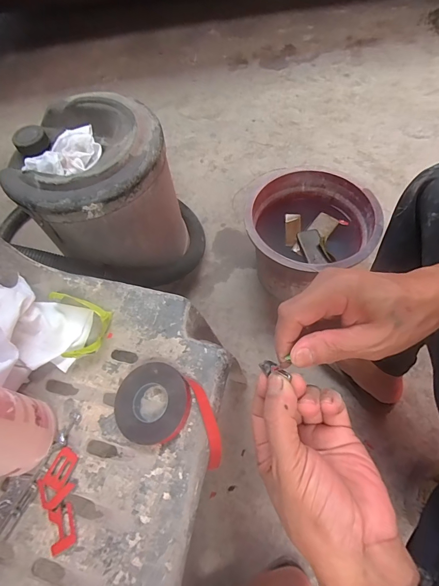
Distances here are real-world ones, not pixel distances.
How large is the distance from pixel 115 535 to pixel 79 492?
5.8 centimetres

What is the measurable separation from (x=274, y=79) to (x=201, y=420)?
130.9 centimetres

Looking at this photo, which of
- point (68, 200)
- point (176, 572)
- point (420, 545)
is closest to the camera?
point (176, 572)

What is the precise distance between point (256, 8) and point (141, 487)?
1.816 m

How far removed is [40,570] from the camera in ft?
0.994

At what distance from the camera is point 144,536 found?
0.302 m

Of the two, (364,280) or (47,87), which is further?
(47,87)

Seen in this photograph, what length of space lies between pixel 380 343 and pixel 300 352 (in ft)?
0.187

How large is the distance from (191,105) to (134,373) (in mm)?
1133

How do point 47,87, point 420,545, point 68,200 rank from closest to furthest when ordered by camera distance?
1. point 420,545
2. point 68,200
3. point 47,87

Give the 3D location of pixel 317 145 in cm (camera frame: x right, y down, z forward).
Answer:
(31.4, -47.0, 106.1)

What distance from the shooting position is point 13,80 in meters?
1.302

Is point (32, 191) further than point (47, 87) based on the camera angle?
No

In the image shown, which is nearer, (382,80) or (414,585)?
(414,585)

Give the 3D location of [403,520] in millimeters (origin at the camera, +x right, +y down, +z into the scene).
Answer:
(338, 418, 612)

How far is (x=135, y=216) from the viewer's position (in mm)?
598

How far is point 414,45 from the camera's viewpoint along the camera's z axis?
1260 mm

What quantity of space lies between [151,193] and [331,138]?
74.9cm

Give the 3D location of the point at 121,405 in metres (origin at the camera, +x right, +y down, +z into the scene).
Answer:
(-0.105, 0.120, 0.356)

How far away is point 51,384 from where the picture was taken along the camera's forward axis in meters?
0.399

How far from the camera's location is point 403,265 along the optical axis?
38.9 cm

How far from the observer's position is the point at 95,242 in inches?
23.84

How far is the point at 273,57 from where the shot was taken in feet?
4.255
